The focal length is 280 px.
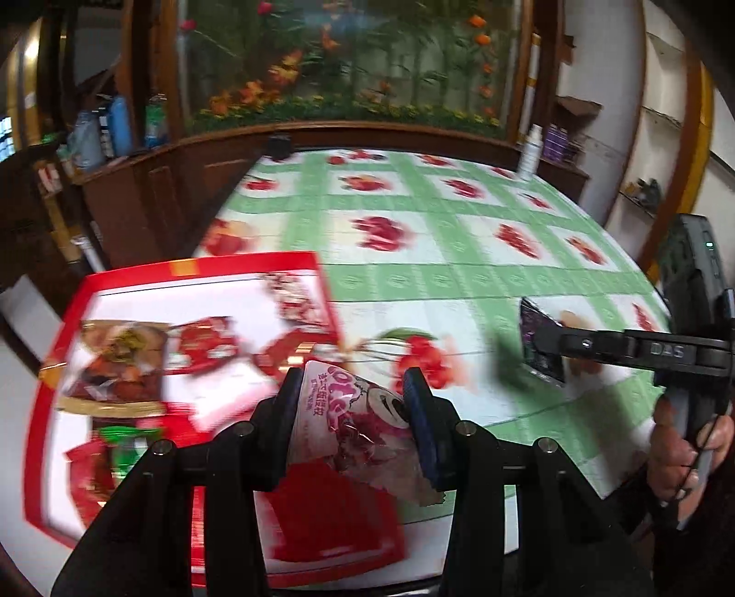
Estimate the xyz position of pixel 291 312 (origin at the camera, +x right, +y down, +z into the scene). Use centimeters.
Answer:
(-5.1, 0.9, 22.7)

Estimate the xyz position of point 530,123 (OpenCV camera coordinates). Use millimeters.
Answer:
(1078, -1088, 1223)

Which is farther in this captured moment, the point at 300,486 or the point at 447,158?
the point at 447,158

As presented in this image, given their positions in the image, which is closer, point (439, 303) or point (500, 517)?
point (500, 517)

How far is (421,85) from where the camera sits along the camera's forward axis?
3.613 feet

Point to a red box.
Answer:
(46, 400)

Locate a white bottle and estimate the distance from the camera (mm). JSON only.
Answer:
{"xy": [528, 152], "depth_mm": 604}

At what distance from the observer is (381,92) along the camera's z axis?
111.6 cm

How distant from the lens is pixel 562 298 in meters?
0.287

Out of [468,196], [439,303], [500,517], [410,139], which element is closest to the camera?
[500,517]

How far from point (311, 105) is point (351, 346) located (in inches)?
52.91

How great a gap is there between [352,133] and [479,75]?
818 mm

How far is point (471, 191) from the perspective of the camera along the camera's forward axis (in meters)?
0.512

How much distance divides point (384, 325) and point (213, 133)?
1358mm

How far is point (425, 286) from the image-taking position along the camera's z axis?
11.37 inches

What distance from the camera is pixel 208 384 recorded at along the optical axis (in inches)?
6.13

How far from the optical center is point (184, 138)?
105.6cm

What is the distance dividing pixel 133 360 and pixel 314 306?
153mm

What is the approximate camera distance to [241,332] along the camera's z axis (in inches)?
8.60
